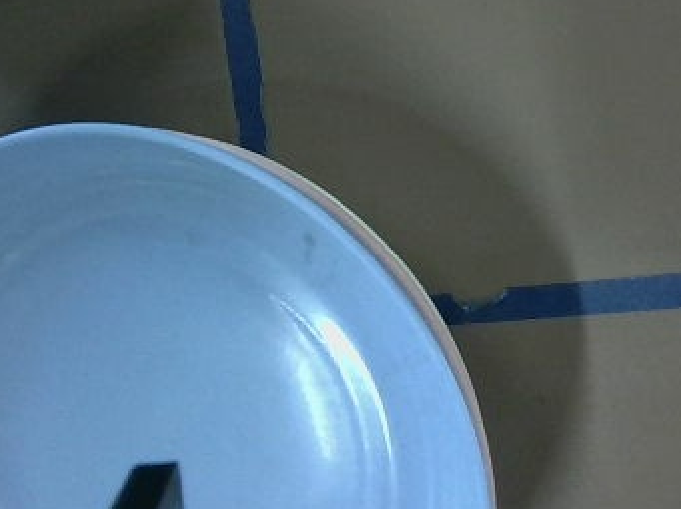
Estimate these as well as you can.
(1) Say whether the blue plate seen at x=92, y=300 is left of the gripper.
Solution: yes
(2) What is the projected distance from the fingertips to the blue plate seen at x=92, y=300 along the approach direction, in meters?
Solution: 0.129 meters
